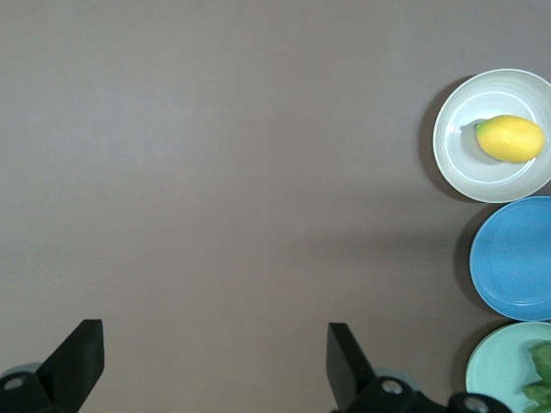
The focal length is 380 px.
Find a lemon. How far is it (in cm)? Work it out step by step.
Pixel: (511, 138)
Edges: (510, 115), (510, 162)
Apparent size = 162 − 115 = 47 px
Actual size ≈ 6.6 cm
Depth = focal length × actual size ÷ apparent size = 380 × 6.6 ÷ 47 = 53.4 cm
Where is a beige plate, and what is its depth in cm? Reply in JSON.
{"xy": [458, 159], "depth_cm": 57.9}
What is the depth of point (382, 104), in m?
0.584
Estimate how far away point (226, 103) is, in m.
0.594
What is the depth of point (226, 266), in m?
0.623
